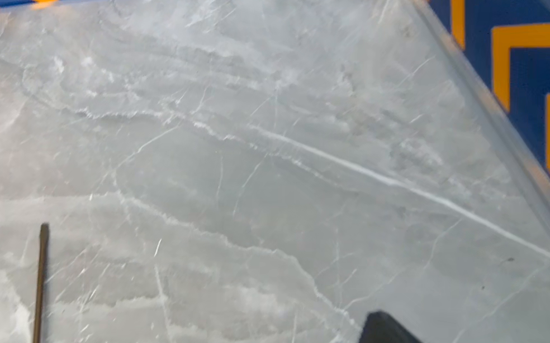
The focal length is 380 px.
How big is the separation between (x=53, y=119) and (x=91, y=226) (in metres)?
0.115

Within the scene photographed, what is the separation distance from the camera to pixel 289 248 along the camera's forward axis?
0.979 ft

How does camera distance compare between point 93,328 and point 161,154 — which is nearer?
point 93,328

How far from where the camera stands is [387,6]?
17.01 inches

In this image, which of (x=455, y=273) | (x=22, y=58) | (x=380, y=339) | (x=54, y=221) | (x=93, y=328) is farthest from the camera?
(x=22, y=58)

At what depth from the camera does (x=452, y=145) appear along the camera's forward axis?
0.357 m

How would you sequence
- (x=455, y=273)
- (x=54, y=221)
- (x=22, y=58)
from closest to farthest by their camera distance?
(x=54, y=221)
(x=455, y=273)
(x=22, y=58)

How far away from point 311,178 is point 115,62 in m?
0.222

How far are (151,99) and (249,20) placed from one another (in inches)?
5.58

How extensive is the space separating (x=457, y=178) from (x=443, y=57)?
12.7cm

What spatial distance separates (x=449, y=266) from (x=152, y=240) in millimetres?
210

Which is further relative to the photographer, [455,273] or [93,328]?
[455,273]

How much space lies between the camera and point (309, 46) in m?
0.393

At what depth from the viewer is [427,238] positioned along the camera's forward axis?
318mm

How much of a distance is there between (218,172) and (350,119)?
0.415 ft

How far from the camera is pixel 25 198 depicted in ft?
0.925

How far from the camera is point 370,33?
41.0 cm

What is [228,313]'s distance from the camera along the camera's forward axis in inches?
10.70

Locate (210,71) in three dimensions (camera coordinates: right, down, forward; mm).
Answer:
(-65, -94, 366)

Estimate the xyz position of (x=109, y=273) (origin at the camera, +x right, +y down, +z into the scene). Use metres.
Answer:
(-0.122, 0.071, 0.268)

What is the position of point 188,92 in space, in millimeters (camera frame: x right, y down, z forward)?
(-84, -71, 351)

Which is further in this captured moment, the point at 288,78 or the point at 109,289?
the point at 288,78

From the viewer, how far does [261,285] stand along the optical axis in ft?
0.932
